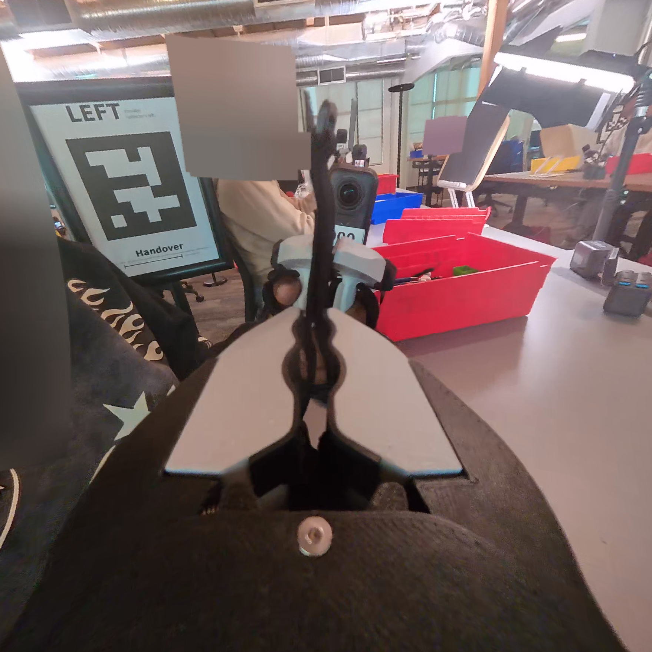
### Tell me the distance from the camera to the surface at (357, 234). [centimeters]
27 centimeters.

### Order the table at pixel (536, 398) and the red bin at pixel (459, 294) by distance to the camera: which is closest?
The table.

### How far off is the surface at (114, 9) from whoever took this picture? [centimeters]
343 centimeters.

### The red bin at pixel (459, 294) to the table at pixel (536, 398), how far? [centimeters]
17 centimeters.

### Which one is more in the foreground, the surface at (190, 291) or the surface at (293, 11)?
The surface at (190, 291).

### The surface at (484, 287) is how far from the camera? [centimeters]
46 centimeters.

